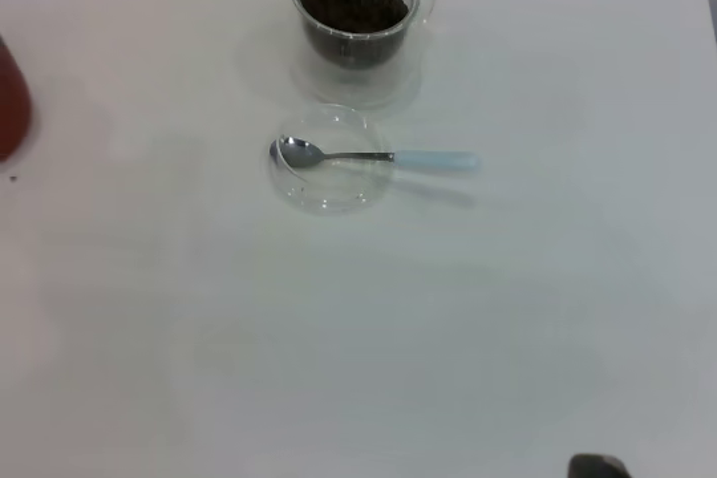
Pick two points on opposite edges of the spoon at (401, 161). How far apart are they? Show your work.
True span ≈ 14.6 cm
Endpoints: (269, 150), (475, 168)
Apparent span = √((475 - 269)² + (168 - 150)²) = 207 px
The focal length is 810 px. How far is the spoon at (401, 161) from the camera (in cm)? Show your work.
Depth = focal length × true span / apparent span = 810 × 14.6 / 207 = 57.1 cm
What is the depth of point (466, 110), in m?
0.613
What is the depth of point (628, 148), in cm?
61.2
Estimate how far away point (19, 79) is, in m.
0.536
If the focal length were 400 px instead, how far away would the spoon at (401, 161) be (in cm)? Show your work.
Depth = focal length × true span / apparent span = 400 × 14.6 / 207 = 28.2 cm
